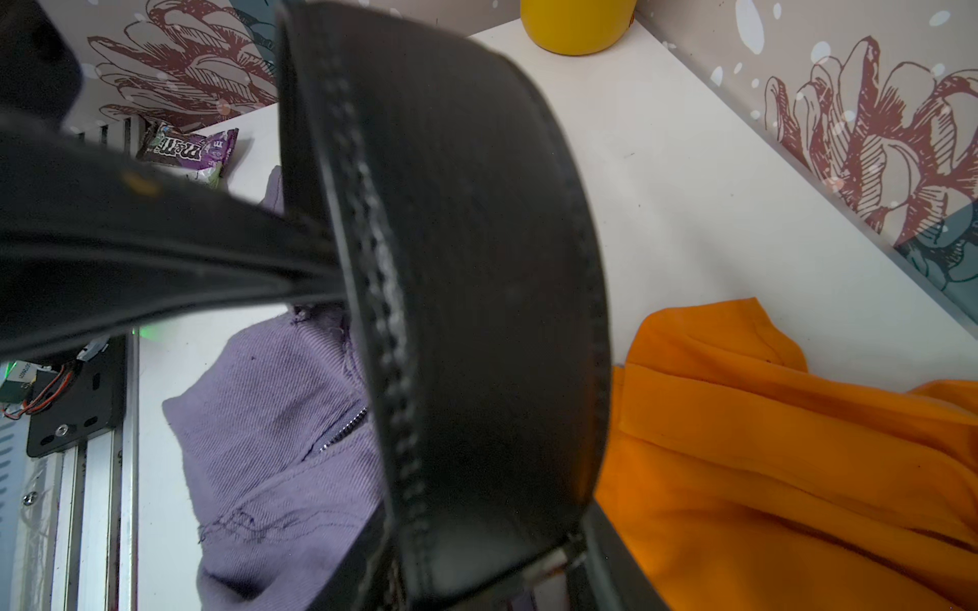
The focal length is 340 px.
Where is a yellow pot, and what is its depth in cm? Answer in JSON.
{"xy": [572, 26], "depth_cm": 44.1}
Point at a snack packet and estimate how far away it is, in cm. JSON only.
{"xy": [195, 156], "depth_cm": 41.8}
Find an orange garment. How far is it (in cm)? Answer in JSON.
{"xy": [789, 489], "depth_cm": 22.3}
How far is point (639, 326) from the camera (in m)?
0.320
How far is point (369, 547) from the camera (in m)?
0.070
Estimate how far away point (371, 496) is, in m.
0.212
